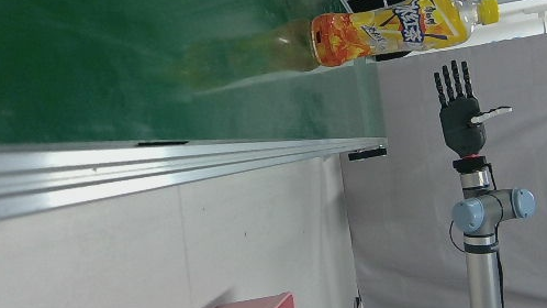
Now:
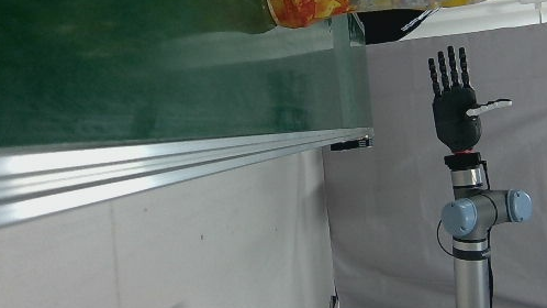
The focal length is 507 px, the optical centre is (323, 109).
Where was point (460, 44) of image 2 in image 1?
[463, 58]
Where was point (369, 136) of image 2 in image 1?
[384, 146]
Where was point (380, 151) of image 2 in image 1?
[395, 159]
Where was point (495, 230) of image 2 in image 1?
[504, 227]
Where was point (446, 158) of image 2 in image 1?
[454, 163]
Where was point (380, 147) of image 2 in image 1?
[395, 156]
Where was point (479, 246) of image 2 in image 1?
[488, 241]
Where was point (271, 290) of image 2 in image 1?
[302, 285]
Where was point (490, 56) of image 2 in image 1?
[492, 67]
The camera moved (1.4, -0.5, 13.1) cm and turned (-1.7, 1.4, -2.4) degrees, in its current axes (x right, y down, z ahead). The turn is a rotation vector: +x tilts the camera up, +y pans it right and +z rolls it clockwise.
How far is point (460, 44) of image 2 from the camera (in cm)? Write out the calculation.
Same point in image 1: (463, 58)
Lens distortion: small
With the camera's turn undone = (463, 58) rotated by (1.7, -1.4, 2.4) degrees = (453, 49)
Disparity in x = 453 − 460 = -7 px, too small to triangulate
Depth by eye ≈ 160.1 cm
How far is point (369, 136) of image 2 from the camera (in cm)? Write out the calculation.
Same point in image 1: (384, 146)
Lens distortion: small
With the camera's turn undone = (384, 146) rotated by (1.7, -1.4, 2.4) degrees = (370, 133)
Disparity in y = 133 − 136 = -3 px, too small to triangulate
Depth by eye ≈ 131.8 cm
